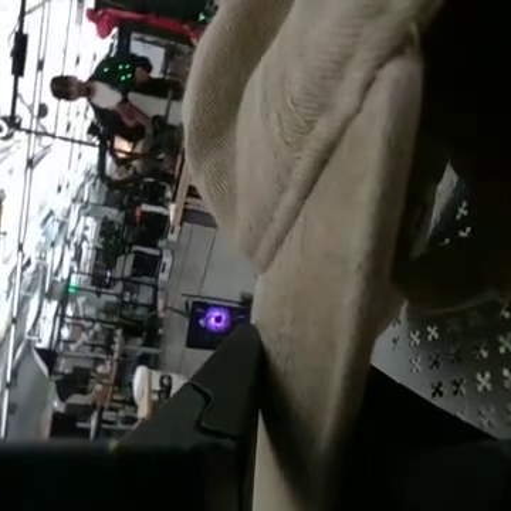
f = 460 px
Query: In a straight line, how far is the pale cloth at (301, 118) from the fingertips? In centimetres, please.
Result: 5.3 cm.
